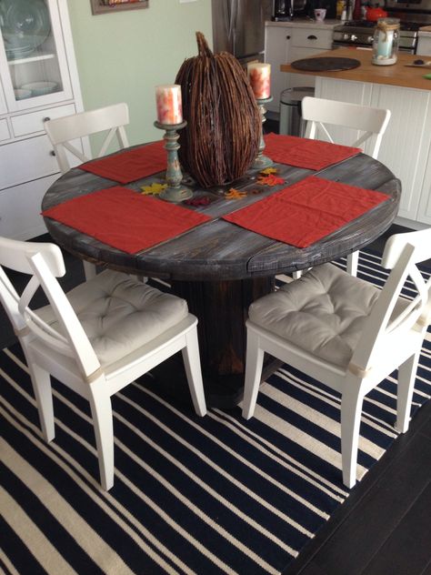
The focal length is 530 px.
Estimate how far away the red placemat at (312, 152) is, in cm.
200.8
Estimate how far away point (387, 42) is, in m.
3.008
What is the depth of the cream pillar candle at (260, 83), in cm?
172.4
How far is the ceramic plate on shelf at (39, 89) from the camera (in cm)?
286.5
